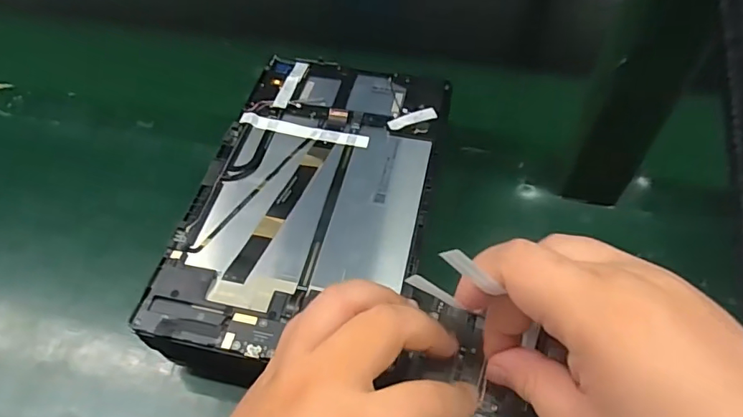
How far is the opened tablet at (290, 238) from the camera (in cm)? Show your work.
Edges: (394, 73), (231, 384)
Actual size ~ 22.9 cm
Apparent size = sqrt((394 - 231)**2 + (384 - 73)**2) = 351 px
Focal length ~ 500 px
Distance = focal length * actual size / apparent size = 500 * 22.9 / 351 = 32.6 cm
